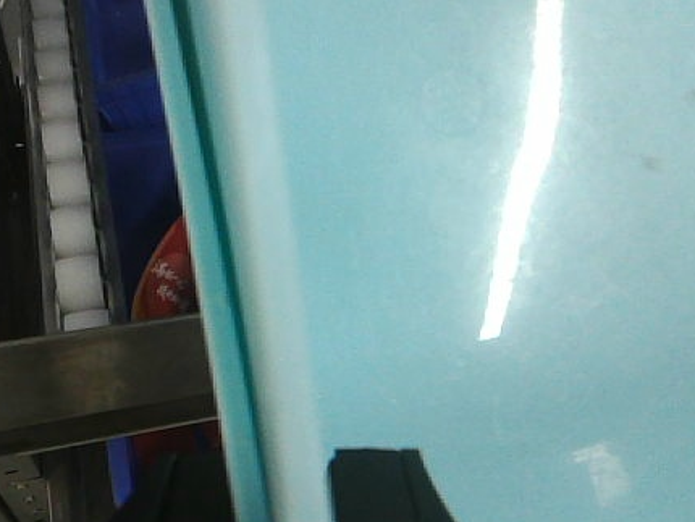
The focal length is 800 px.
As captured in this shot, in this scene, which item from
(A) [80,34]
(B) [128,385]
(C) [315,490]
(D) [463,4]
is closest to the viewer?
(C) [315,490]

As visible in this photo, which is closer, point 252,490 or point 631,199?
point 252,490

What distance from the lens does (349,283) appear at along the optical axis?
0.176 meters

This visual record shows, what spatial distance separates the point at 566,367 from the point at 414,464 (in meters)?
0.102

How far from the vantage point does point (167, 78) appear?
0.098m

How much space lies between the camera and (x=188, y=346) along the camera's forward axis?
368mm

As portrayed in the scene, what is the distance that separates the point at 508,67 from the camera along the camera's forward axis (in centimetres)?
17.0

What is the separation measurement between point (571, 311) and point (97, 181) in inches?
13.03

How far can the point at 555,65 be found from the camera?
0.571 ft

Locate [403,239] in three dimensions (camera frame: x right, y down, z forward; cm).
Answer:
(1.2, -0.5, 17.5)

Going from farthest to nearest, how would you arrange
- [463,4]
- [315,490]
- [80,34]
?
[80,34] > [463,4] > [315,490]

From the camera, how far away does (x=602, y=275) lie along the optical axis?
190mm

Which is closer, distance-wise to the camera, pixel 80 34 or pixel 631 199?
pixel 631 199

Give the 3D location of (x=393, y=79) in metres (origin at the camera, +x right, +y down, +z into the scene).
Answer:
(0.009, -0.037, 0.167)

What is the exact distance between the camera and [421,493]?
0.094 metres

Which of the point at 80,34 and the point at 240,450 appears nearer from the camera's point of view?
the point at 240,450

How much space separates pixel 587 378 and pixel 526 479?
0.093 feet

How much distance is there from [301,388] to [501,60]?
10.2 cm

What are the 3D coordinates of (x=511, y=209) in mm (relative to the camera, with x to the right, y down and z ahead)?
(36, -11, 180)

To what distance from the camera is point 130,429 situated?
39.5cm

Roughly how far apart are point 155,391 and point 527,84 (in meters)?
0.266

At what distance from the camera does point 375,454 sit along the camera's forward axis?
10.1 cm

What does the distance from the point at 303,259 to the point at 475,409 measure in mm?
55
